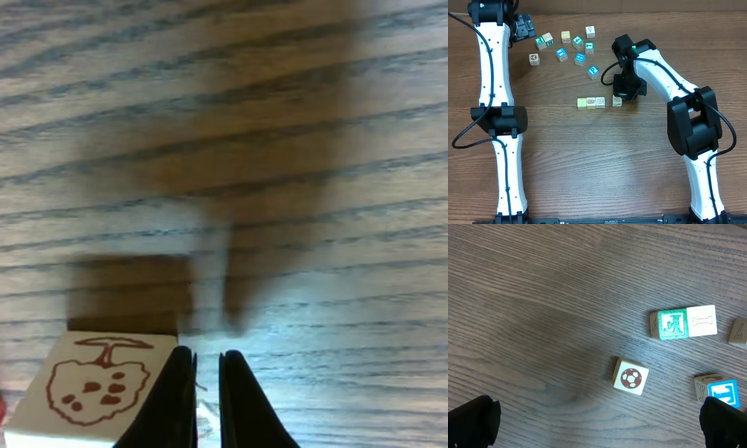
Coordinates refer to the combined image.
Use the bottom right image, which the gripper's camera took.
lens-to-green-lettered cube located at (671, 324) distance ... 0.209 meters
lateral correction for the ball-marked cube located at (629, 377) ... Right: 0.039 meters
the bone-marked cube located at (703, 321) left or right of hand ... Right
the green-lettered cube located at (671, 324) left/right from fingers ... Right: 0.082 meters
